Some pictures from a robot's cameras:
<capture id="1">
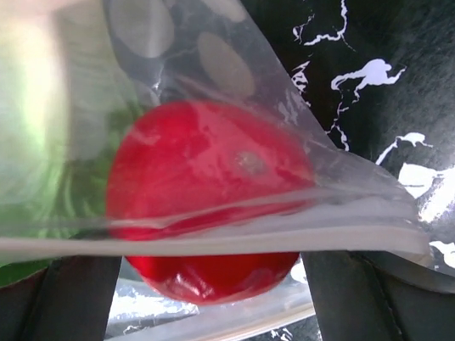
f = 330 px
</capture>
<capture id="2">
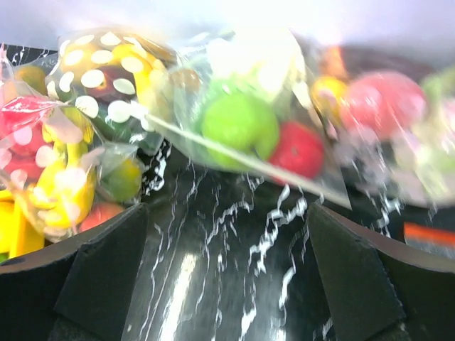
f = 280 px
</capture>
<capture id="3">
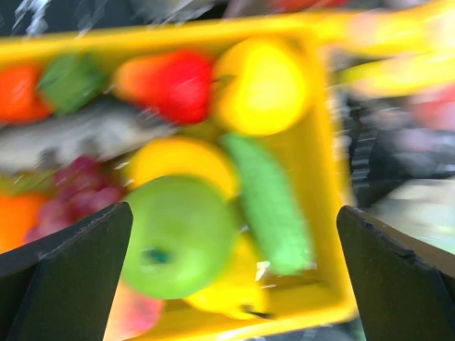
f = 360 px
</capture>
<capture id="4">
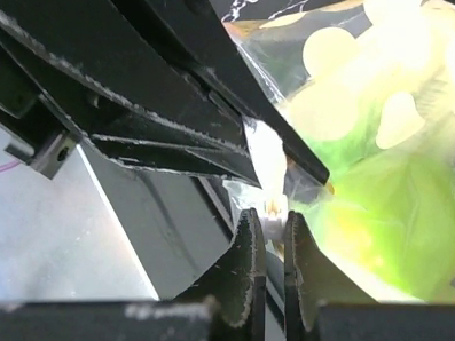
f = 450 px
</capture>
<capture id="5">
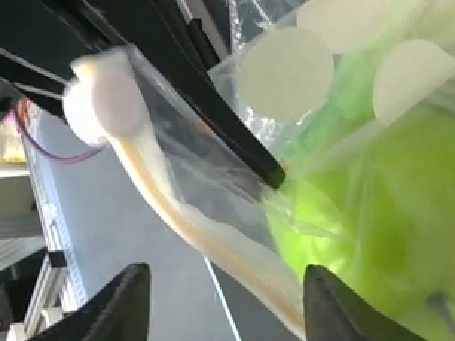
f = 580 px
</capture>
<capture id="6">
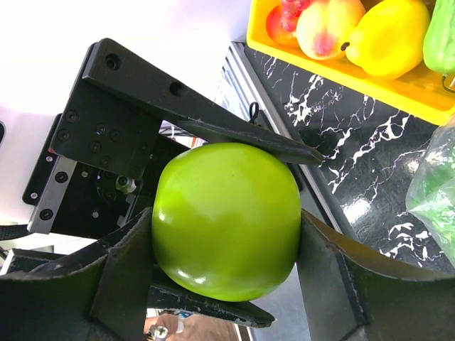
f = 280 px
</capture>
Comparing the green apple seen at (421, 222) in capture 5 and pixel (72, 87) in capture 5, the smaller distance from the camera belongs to pixel (72, 87) in capture 5.
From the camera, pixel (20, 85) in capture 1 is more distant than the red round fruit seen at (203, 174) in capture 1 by 21 mm.
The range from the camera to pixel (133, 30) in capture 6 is 575 mm.
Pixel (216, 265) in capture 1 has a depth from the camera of 115 mm.
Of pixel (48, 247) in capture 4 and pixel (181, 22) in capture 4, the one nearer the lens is pixel (181, 22) in capture 4.
